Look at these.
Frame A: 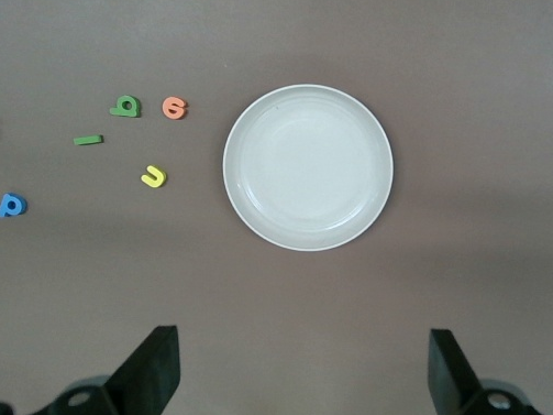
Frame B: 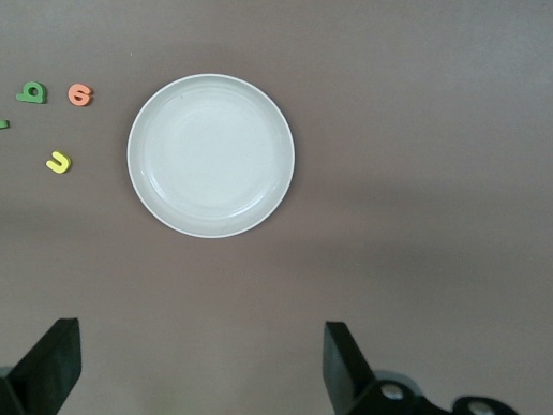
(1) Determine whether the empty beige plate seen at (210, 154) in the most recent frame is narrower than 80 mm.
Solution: no
